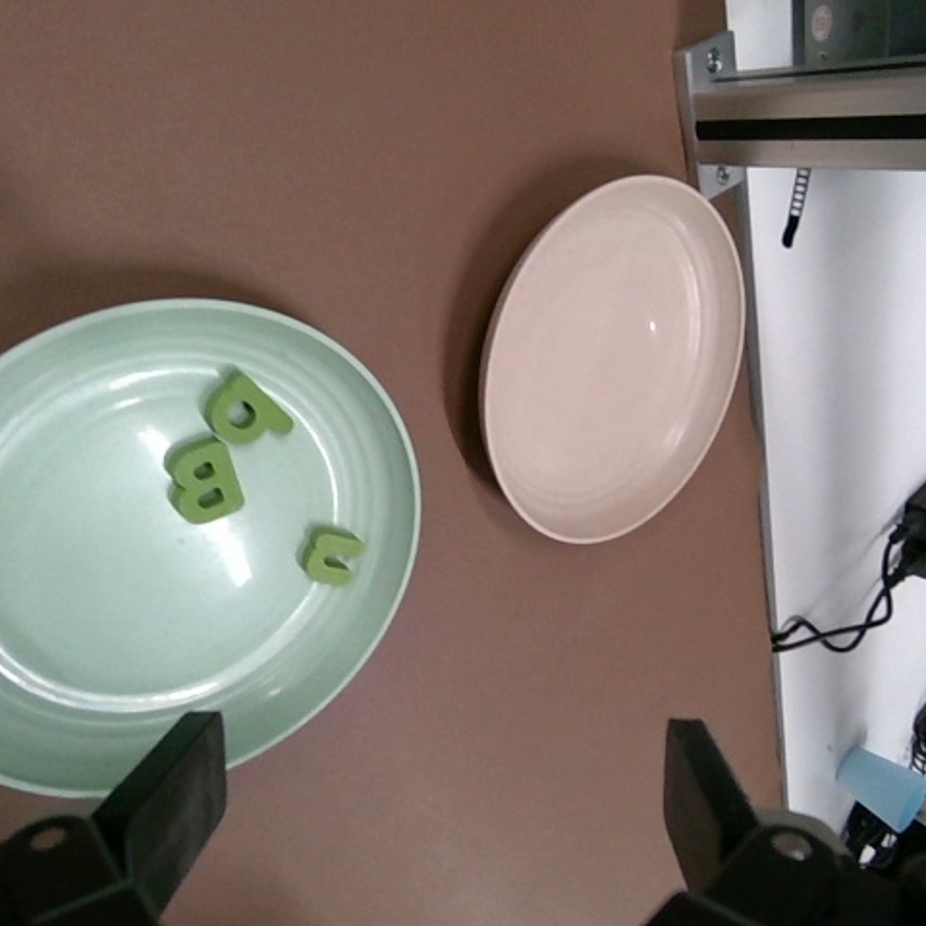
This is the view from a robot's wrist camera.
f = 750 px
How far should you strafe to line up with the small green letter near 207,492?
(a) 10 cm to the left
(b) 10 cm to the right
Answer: (a)
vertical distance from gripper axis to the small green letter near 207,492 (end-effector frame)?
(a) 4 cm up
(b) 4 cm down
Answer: (a)
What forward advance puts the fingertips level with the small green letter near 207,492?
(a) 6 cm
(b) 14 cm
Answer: (b)
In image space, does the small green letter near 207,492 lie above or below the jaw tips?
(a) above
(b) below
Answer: (a)
